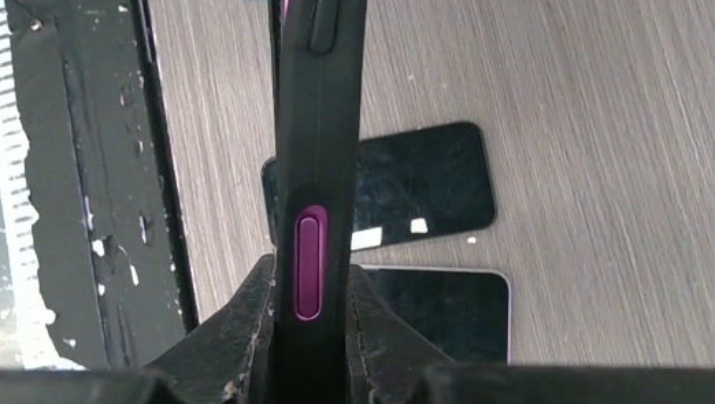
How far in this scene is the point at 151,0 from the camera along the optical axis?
428 mm

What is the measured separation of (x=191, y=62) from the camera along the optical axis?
41.9 centimetres

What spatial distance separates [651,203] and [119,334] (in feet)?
1.186

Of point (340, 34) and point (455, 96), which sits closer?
point (340, 34)

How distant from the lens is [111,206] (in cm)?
41.7

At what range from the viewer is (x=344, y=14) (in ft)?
0.278

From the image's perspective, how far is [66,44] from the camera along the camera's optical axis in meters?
0.431

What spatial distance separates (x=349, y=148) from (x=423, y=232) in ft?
0.978

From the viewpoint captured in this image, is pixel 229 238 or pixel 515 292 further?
pixel 229 238

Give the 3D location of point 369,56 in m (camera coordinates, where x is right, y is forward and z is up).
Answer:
(0.007, 0.403, 0.098)

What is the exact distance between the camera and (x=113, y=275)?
1.354ft

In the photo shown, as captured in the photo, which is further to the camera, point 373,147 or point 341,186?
point 373,147

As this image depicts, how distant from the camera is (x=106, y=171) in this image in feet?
1.378

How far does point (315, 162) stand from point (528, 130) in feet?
1.049

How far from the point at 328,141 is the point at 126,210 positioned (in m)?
0.365

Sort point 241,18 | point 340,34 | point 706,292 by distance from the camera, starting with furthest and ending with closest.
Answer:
1. point 241,18
2. point 706,292
3. point 340,34

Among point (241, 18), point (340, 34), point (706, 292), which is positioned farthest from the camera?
point (241, 18)

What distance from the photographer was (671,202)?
37.0 centimetres

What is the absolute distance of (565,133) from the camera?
1.253ft

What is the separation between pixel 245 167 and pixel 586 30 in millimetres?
241

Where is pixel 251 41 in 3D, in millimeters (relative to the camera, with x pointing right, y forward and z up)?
(-76, 415, 113)

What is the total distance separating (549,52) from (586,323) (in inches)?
6.80

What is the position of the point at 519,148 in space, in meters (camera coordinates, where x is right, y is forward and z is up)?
(0.103, 0.385, 0.034)
